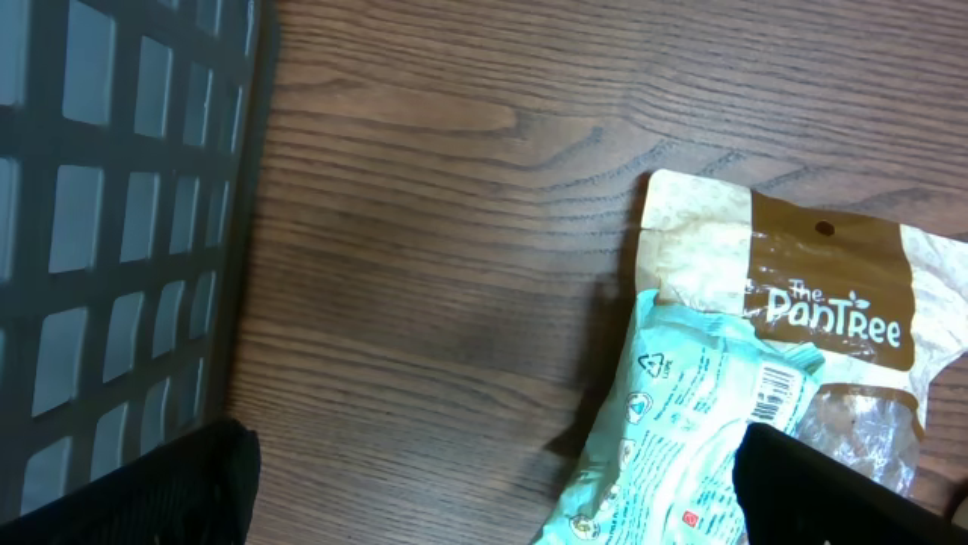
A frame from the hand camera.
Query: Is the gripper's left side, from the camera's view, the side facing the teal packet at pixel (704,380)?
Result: No.
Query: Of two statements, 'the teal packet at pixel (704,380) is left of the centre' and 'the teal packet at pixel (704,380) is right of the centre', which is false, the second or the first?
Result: The first.
